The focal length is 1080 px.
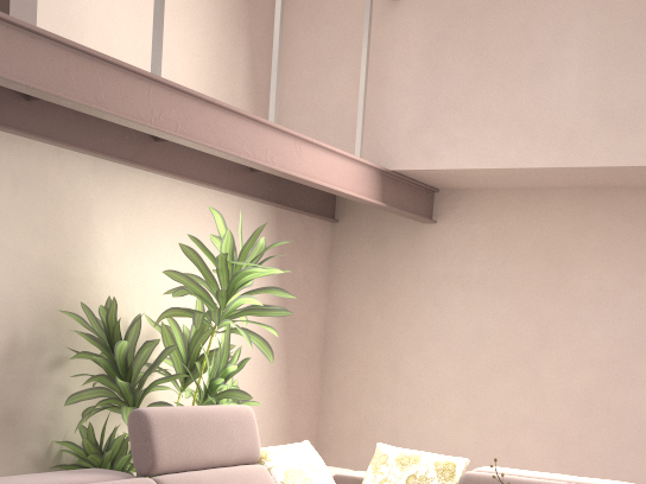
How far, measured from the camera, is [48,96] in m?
3.94

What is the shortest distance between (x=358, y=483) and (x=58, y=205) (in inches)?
75.8

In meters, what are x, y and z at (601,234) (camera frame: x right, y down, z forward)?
(1.60, -0.03, 6.30)

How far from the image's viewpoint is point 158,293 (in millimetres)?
5586

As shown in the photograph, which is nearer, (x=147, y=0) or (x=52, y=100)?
(x=52, y=100)

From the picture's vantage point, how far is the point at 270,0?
6691 mm

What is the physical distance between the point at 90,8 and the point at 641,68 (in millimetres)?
2690

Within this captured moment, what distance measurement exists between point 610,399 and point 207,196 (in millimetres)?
2554

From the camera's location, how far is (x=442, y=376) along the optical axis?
263 inches

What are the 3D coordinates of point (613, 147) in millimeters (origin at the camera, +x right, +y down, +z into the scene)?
(1473, -461, 5645)

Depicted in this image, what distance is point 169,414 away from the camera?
419 cm

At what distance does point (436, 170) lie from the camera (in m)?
6.14

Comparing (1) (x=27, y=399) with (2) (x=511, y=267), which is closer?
(1) (x=27, y=399)

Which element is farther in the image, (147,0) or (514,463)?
(514,463)

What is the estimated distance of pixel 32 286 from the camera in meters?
4.81

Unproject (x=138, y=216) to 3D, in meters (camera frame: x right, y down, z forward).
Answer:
(-0.91, -0.11, 5.46)

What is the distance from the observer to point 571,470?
244 inches

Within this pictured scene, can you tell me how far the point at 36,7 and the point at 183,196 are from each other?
120 centimetres

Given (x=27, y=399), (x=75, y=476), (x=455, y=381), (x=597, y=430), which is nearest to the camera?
(x=75, y=476)

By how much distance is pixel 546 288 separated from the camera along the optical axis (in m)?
6.41

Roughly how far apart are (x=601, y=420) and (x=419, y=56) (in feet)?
7.52

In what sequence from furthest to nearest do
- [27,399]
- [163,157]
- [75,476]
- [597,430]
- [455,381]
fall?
[455,381]
[597,430]
[163,157]
[27,399]
[75,476]

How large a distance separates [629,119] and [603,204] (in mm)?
805
